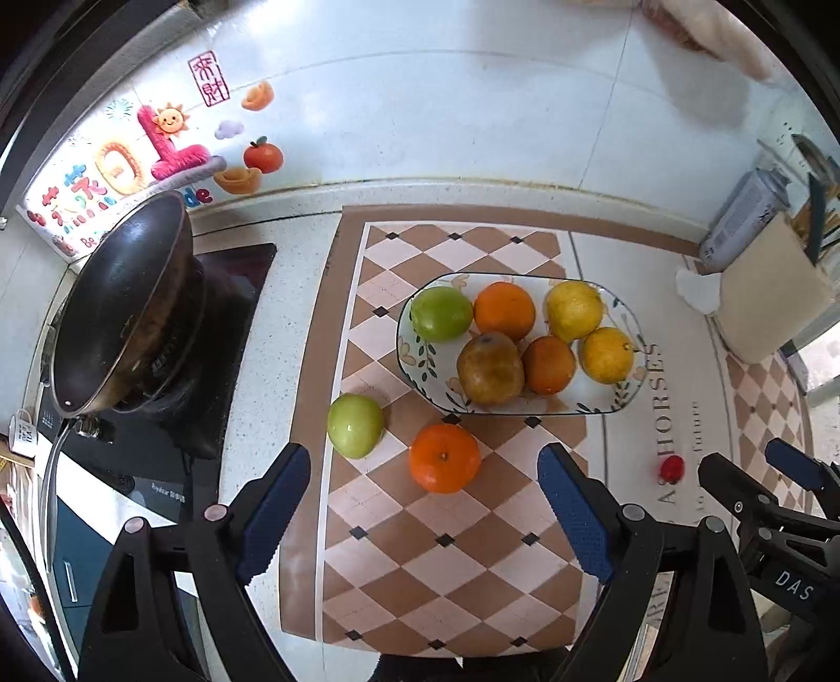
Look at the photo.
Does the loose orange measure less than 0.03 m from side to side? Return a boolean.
false

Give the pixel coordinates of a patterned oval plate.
(415, 362)

